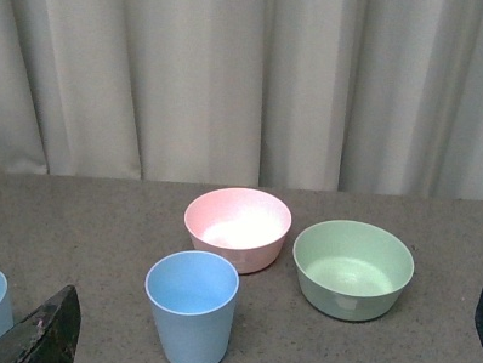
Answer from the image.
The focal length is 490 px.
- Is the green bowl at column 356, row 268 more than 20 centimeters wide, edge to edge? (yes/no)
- no
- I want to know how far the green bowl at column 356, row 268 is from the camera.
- It's about 20.9 inches away.
